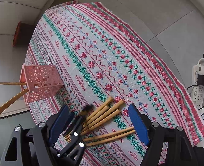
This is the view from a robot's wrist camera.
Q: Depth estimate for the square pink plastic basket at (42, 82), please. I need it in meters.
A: about 0.182 m
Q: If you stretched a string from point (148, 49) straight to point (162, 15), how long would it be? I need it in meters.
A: about 0.342 m
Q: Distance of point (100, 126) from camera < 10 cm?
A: no
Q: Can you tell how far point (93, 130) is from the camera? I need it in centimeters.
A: about 20.5 cm
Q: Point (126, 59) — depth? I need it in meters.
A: about 0.151 m
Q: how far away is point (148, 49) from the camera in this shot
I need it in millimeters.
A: about 151 mm
